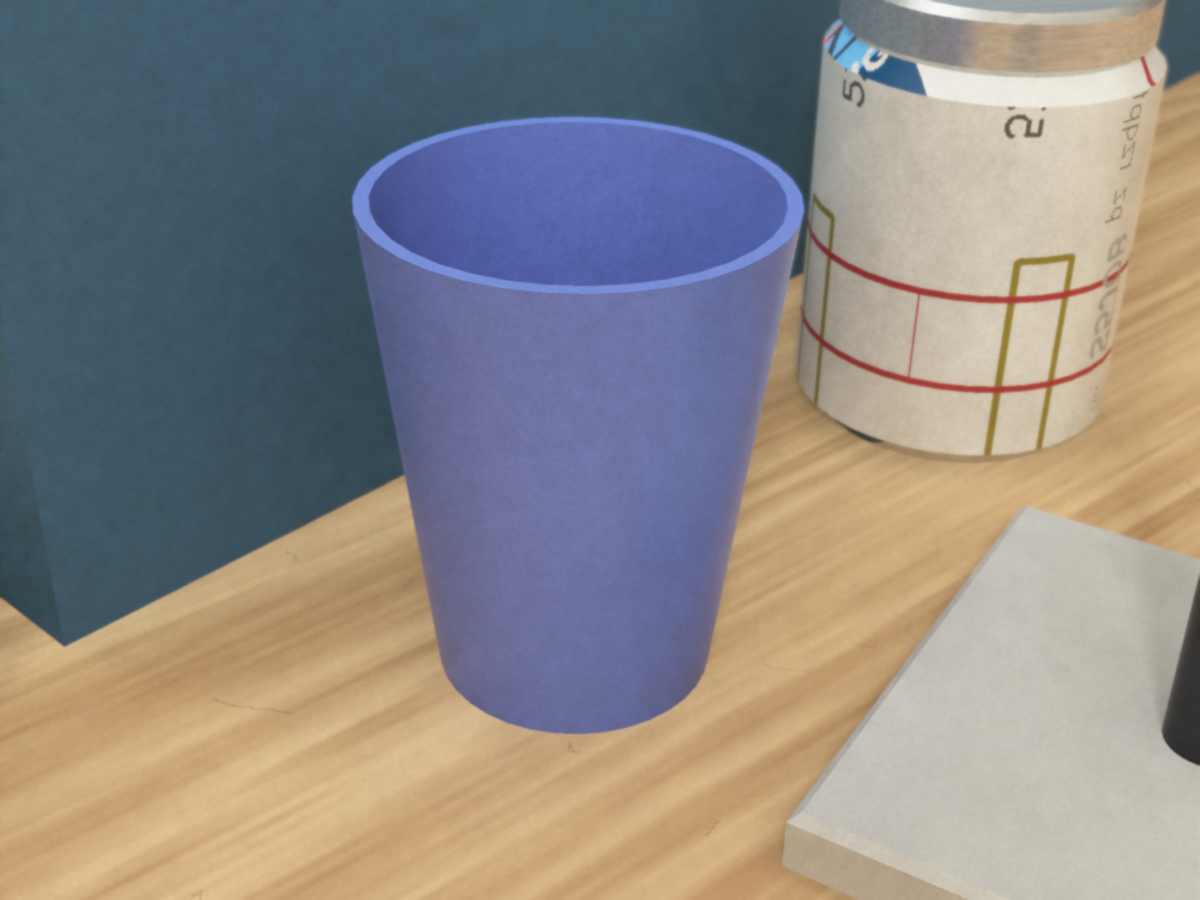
| the surface at <1155, 764> z distance from camera | 31.9 centimeters |
| larger camera distance the cup seen at <576, 396> or the jar seen at <974, 218> | the jar |
| distance camera to the surface at <733, 794> | 33.2 centimeters |
| farther-by the surface at <858, 654> vs the surface at <18, 142> | 5.5 centimeters |
| distance camera to the surface at <717, 253> | 34.7 centimeters |
| sensor-to-surface at <687, 91> distance | 46.0 centimeters |
| the surface at <1125, 220> camera distance | 41.4 centimeters |
